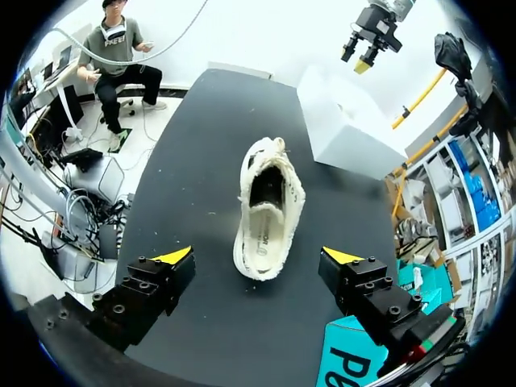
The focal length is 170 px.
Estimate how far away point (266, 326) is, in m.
0.218
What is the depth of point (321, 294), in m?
0.268
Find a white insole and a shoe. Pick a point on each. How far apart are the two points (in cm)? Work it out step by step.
White insole: at (266, 226), depth ≈ 27.0 cm
Shoe: at (271, 197), depth ≈ 25.7 cm
Offset across the image ≈ 4.6 cm
Depth offset = 27.0 - 25.7 = 1.3 cm
Total distance = sqrt(offset across the image^2 + depth offset^2) = sqrt(4.6^2 + 1.3^2) = 4.8 cm
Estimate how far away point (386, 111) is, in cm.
135.7
